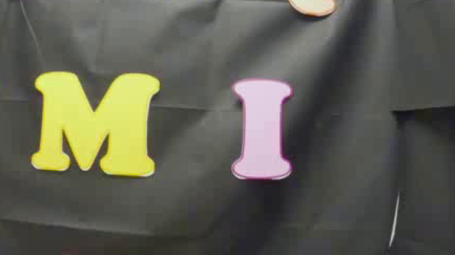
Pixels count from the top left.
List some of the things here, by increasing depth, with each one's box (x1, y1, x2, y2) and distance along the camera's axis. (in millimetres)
- colorful foam letter: [32, 71, 160, 177]; 901 mm
- colorful foam letter: [232, 79, 292, 179]; 935 mm

